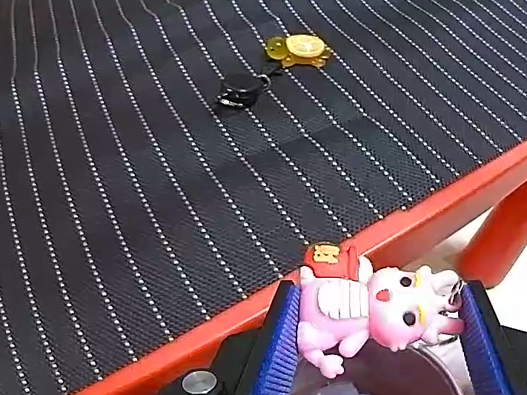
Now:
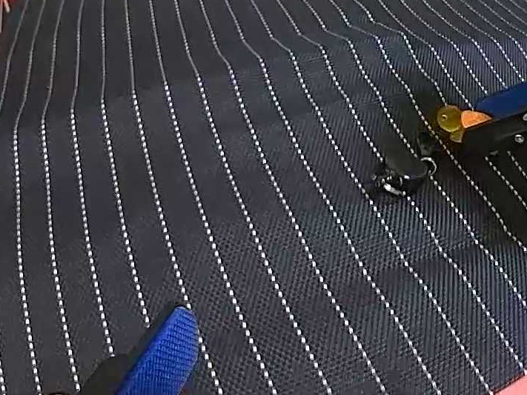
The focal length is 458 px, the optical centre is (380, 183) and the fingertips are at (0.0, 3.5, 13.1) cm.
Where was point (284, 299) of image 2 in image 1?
[148, 205]
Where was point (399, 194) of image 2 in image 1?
[237, 106]
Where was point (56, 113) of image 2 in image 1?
out of view
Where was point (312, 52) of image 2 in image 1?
[174, 13]
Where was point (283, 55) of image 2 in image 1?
[151, 20]
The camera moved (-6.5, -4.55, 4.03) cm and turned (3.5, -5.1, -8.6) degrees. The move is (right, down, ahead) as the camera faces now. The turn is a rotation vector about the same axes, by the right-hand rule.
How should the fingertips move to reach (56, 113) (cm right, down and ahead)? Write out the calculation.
Same point in image 1: out of view, so can't triangulate
Estimated depth ≈ 22.1 cm
Right of the camera ≈ -19.4 cm
Down from the camera ≈ -4.2 cm
From the fingertips = (right, down, depth) − fingertips = (-19.4, -4.2, 22.1) − (0.0, 3.5, 13.1) = (-19.4, -7.7, 9.0) cm
If I closed now, would that point be between the fingertips? no
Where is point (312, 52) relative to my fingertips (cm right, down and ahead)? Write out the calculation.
Same point in image 1: (174, 13)
Lens distortion: too large to triangulate
Estimated depth ≈ 28.1 cm
Right of the camera ≈ -4.3 cm
Down from the camera ≈ -8.4 cm
From the fingertips = (right, down, depth) − fingertips = (-4.3, -8.4, 28.1) − (0.0, 3.5, 13.1) = (-4.3, -11.9, 15.0) cm
If I closed now, would that point be between the fingertips? no
